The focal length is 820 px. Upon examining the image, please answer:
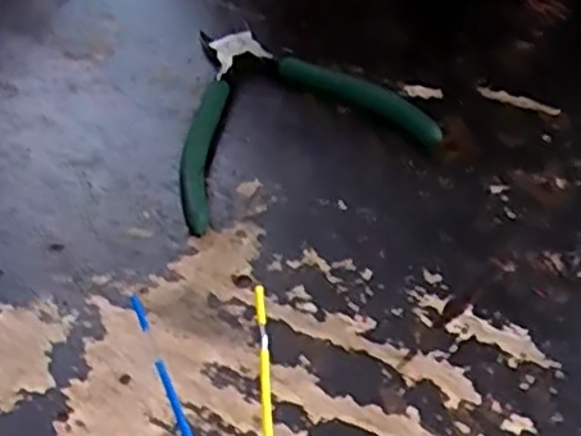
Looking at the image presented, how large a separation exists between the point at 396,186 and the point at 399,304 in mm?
69

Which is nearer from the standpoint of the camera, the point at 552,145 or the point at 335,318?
the point at 335,318

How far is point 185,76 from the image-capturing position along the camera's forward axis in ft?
1.491

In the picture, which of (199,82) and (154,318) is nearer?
(154,318)

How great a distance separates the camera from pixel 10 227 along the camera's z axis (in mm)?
398

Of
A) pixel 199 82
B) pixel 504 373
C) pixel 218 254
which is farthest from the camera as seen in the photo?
pixel 199 82

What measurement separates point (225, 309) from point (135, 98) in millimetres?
158

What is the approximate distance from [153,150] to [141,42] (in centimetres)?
8.4

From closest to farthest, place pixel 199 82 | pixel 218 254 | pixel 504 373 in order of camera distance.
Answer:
pixel 504 373 < pixel 218 254 < pixel 199 82

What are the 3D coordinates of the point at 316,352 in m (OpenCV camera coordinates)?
(0.011, 0.056, 0.341)

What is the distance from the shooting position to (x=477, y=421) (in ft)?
1.032

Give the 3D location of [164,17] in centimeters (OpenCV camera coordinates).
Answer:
(-7.5, -12.0, 48.9)

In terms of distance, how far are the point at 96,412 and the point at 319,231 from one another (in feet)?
0.416

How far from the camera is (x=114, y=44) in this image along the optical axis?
475 mm

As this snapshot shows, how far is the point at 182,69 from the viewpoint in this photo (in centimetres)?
45.7

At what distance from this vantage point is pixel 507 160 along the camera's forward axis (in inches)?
15.79

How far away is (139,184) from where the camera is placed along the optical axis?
408 millimetres

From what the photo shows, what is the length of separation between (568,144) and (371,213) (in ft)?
0.352

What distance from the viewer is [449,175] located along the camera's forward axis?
0.398m

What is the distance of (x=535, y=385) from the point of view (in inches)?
12.73

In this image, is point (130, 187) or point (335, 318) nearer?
point (335, 318)

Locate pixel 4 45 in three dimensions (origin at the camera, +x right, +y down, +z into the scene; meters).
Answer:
(-0.167, -0.101, 0.479)

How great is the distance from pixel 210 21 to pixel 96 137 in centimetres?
10.5
